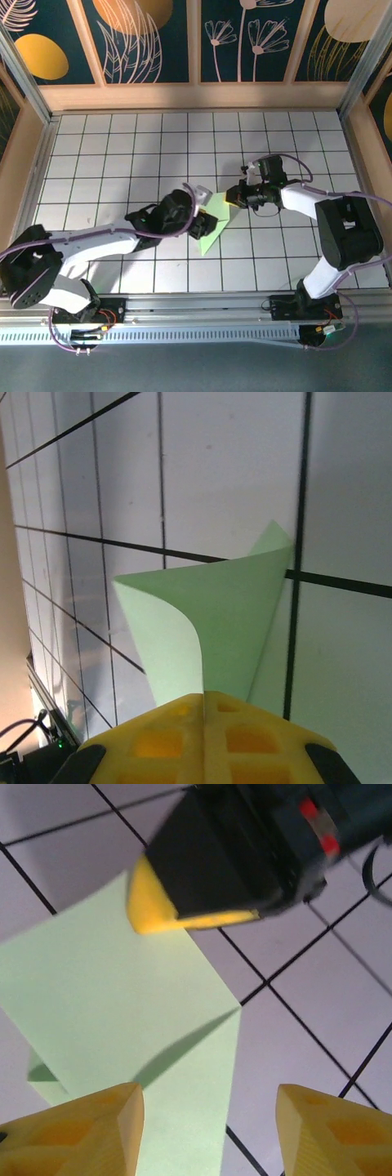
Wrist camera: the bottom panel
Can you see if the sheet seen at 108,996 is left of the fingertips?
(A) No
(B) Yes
B
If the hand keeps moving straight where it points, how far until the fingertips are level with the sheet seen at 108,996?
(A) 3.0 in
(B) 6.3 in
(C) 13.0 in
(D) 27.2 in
A
